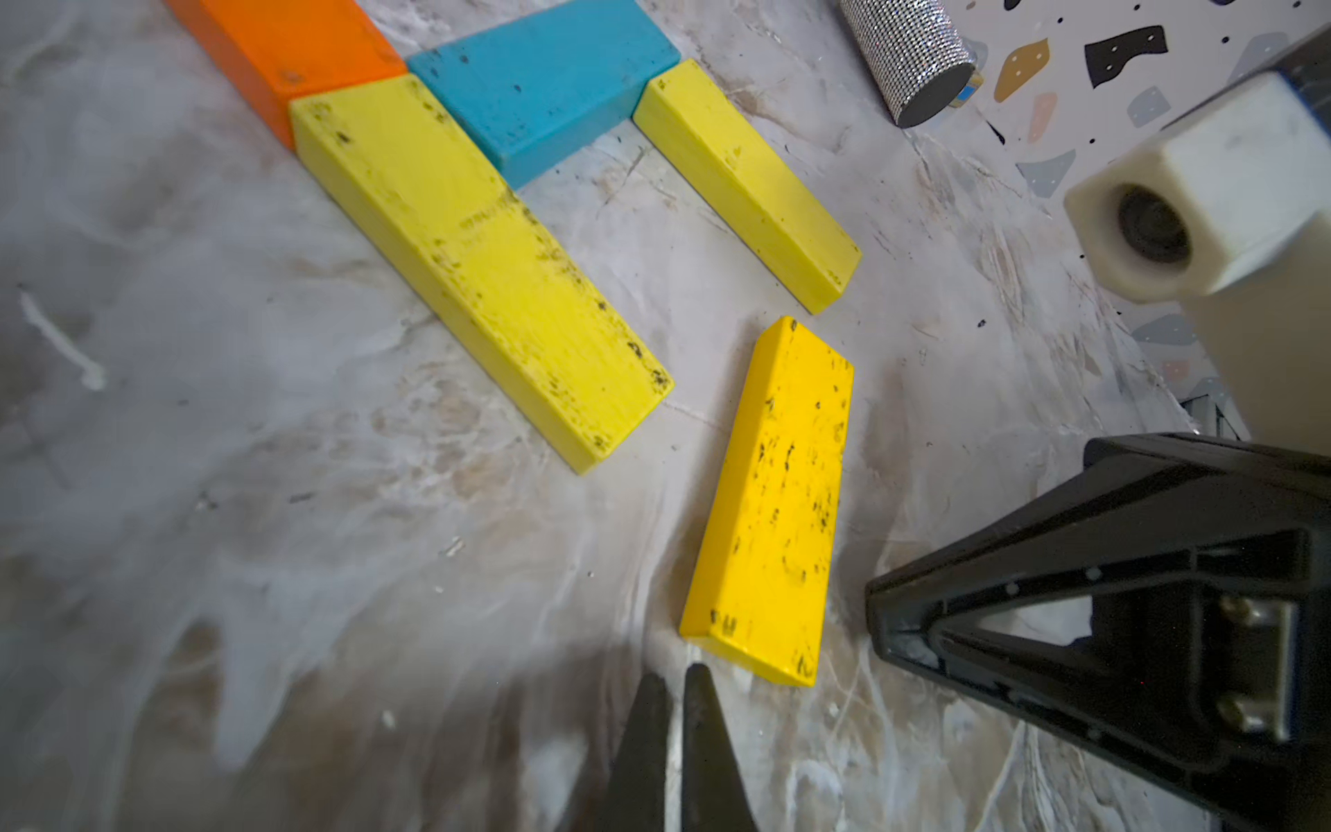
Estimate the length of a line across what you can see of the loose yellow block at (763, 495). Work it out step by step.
Actual size ≈ 3.3 cm
Edge pixels: (718, 484), (837, 513)
Apparent size = sqrt((837 - 718)^2 + (513 - 484)^2) = 122 px
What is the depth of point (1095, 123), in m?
0.367
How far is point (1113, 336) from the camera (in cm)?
33.7
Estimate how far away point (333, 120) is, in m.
0.092
